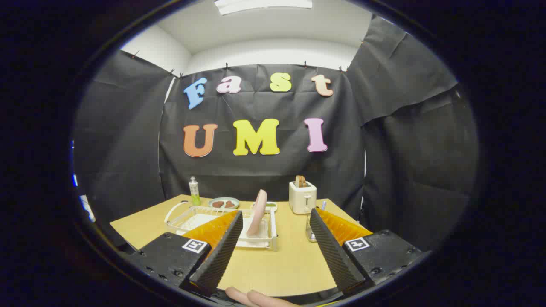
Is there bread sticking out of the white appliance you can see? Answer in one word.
Yes
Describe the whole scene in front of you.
My two gripper fingers reach over a light wood table that holds a white rack, a bottle, a plate and a toaster. Behind it hangs a dark curtain decorated with large colourful letters, and more dark curtains enclose the sides. A bright light shines from the pale ceiling.
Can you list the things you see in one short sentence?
I see a table with a white rack, a long pinkish object, a bottle, a plate and a white toaster, with colourful letters on a dark curtain behind.
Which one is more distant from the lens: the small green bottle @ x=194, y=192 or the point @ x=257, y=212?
the small green bottle
